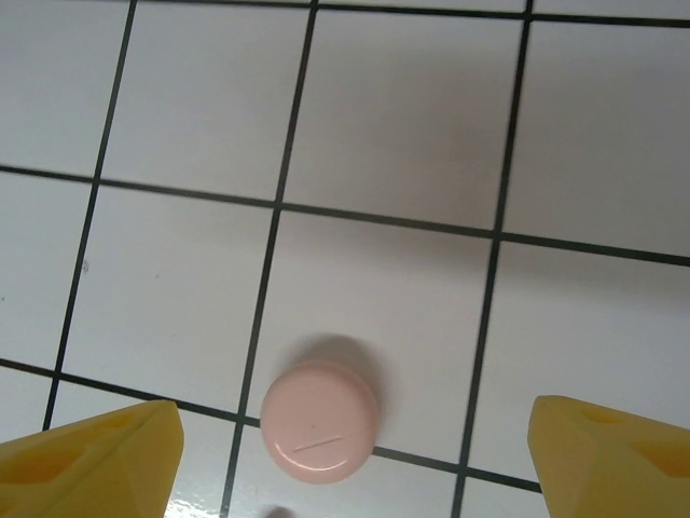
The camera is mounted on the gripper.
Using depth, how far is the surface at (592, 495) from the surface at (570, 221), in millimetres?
~134 millimeters
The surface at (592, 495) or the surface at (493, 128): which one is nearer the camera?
the surface at (592, 495)
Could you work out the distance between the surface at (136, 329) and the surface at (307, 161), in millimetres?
~117 millimeters
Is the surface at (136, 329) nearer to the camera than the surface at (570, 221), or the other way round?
the surface at (570, 221)
